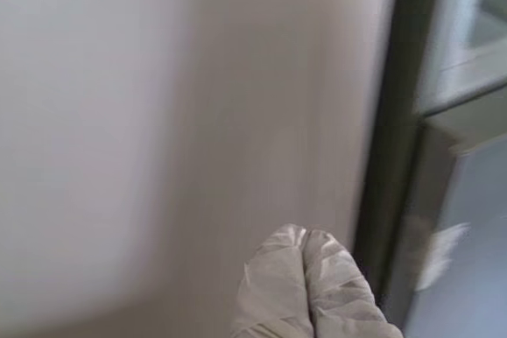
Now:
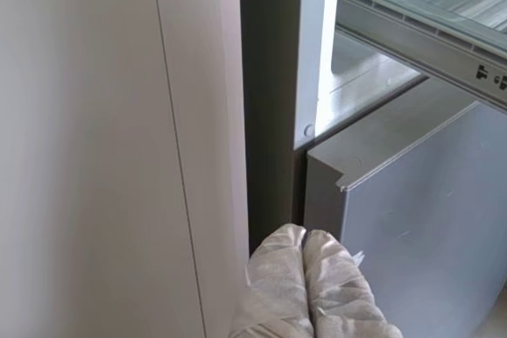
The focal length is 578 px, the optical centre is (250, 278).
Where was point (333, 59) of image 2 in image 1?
[470, 35]
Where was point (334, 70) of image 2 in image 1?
[468, 44]
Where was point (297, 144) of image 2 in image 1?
[417, 109]
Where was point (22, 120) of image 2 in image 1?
[197, 43]
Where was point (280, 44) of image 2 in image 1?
[422, 11]
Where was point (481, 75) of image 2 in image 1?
out of view
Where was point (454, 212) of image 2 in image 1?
out of view
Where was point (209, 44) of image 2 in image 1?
[361, 1]
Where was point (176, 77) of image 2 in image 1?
[327, 27]
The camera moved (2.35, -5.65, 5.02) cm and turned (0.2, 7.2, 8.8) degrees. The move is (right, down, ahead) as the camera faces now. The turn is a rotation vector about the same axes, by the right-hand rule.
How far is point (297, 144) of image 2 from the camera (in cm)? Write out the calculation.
In image 1: (417, 109)
Lens distortion: small
Without the rotation = (417, 109) rotated by (-0.2, -7.2, -8.8) degrees = (314, 98)
Disparity in y = 98 - 144 = -46 px
Pixels from centre = 98 - 278 = -180 px
Depth = (focal length * move down - pixels from centre * move ahead) / disparity = (578 * (-5.65) - (-180) * 5.02) / (-46) = (-3265.7 - (-903.6)) / (-46) = -2362.1 / (-46) = 51.4 cm
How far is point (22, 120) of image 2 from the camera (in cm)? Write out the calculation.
In image 1: (197, 43)
Lens distortion: small
Without the rotation = (197, 43) rotated by (-0.2, -7.2, -8.8) degrees = (87, 57)
Disparity in x = 87 - 22 = 65 px
Pixels from centre = 87 - 250 = -163 px
Depth = (focal length * move right - pixels from centre * move ahead) / disparity = (578 * 2.35 - (-163) * 5.02) / 65 = (1358.3 - (-818.26)) / 65 = 2176.56 / 65 = 33.5 cm
